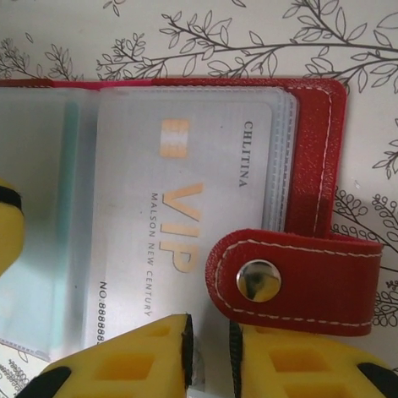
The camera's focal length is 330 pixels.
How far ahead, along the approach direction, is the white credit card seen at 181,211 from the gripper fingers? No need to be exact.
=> 16 mm
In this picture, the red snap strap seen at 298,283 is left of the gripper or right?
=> right
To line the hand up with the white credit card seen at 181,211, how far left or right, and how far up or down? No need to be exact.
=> 9 mm to the left / 29 mm up
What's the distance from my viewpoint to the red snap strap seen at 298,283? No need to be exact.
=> 72 mm
